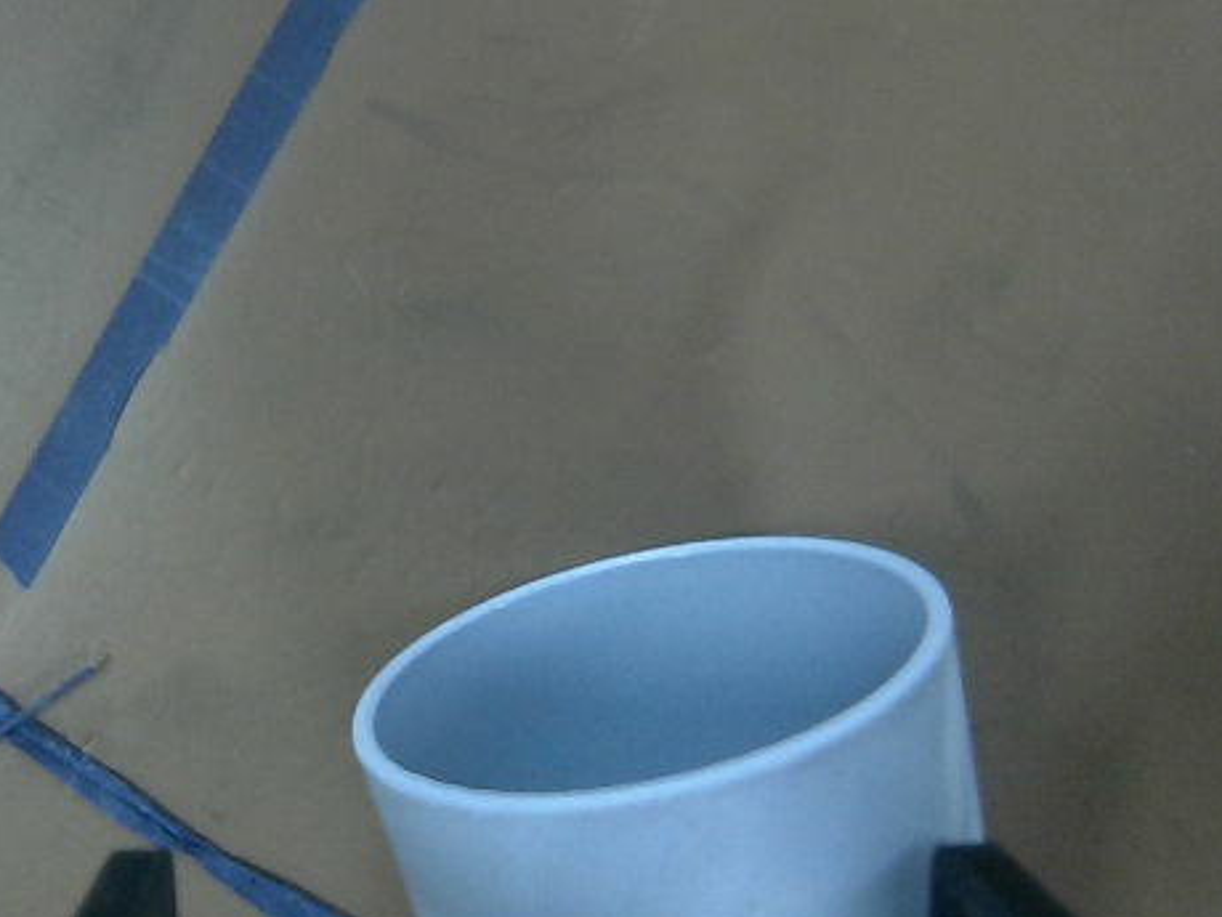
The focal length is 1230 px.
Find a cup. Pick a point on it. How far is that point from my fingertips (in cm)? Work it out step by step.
Where the fingertips would meet: pixel (543, 871), depth ≈ 16.0 cm
Cup: pixel (686, 721), depth ≈ 19.7 cm
Forward = object depth - fingertip depth = 19.7 - 16.0 = 3.7 cm
Right of the fingertips ≈ 2.6 cm
Down from the fingertips ≈ -1.1 cm
Distance = sqrt(forward^2 + right^2 + down^2) = sqrt(3.7^2 + 2.6^2 + (-1.1)^2) = 4.7 cm
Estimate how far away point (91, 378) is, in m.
0.202
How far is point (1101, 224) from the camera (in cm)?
19.6
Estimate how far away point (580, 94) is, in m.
0.196
